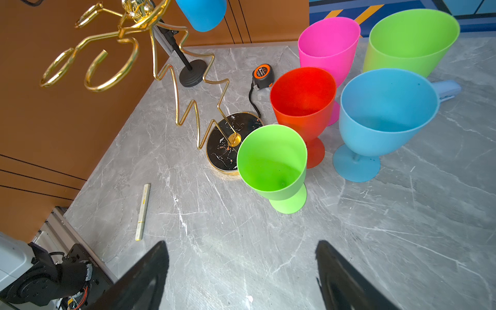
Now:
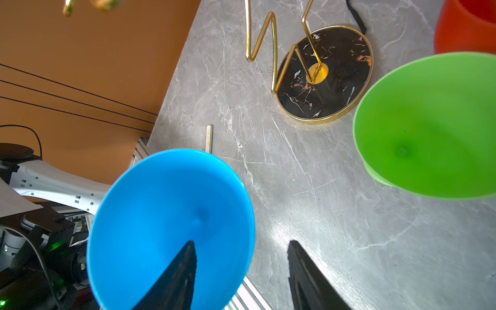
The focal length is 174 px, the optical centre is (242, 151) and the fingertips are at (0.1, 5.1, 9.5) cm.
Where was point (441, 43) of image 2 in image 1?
[279, 122]
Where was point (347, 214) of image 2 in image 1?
[263, 243]
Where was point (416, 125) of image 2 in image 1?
[281, 166]
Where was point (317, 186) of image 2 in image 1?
[240, 224]
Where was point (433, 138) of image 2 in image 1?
[291, 172]
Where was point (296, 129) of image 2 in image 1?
[223, 180]
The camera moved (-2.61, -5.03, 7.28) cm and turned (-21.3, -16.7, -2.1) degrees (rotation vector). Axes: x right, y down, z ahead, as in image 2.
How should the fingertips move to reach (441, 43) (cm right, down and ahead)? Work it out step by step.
Match in image 1: (279, 122)
Lens distortion: small
With the camera's turn undone = (279, 122) rotated by (21.3, 16.7, 2.1) degrees = (352, 41)
Parallax in x = 352 - 441 = -89 px
Pixels from centre = 352 - 242 = 110 px
Depth = (focal length * move right - pixels from centre * move ahead) / parallax = (174 * (-2.61) - 110 * 7.28) / (-89) = (-454.14 - 800.8) / (-89) = -1254.94 / (-89) = 14.1 cm
Right of the camera: about 16.2 cm
Down from the camera: about -8.1 cm
From the fingertips = (right, down, depth) - fingertips = (16.2, -8.1, 14.1) - (0.1, 5.1, 9.5) = (16.1, -13.2, 4.6) cm
If I closed now, would that point be between the fingertips? no
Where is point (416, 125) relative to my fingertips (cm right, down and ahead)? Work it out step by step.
Match in image 1: (281, 166)
Lens distortion: small
With the camera's turn undone = (281, 166) rotated by (21.3, 16.7, 2.1) degrees = (344, 100)
Parallax in x = 344 - 416 = -72 px
Pixels from centre = 344 - 242 = 102 px
Depth = (focal length * move right - pixels from centre * move ahead) / parallax = (174 * (-2.61) - 102 * 7.28) / (-72) = (-454.14 - 742.56) / (-72) = -1196.7 / (-72) = 16.6 cm
Right of the camera: about 16.7 cm
Down from the camera: about -2.3 cm
From the fingertips = (right, down, depth) - fingertips = (16.7, -2.3, 16.6) - (0.1, 5.1, 9.5) = (16.6, -7.4, 7.1) cm
If I closed now, would that point be between the fingertips? no
